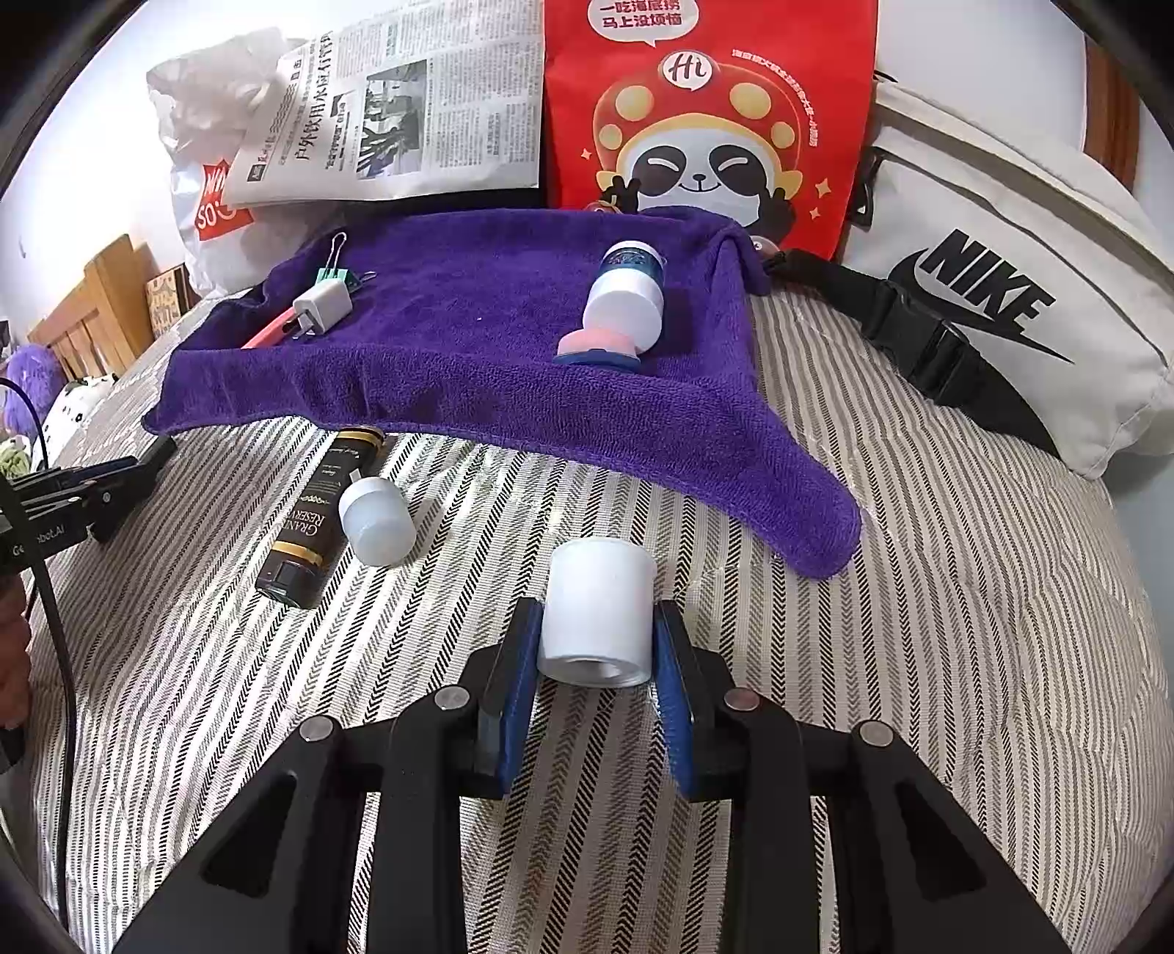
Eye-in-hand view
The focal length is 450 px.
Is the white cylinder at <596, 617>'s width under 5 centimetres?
Yes
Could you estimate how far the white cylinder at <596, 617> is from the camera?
10.2 centimetres
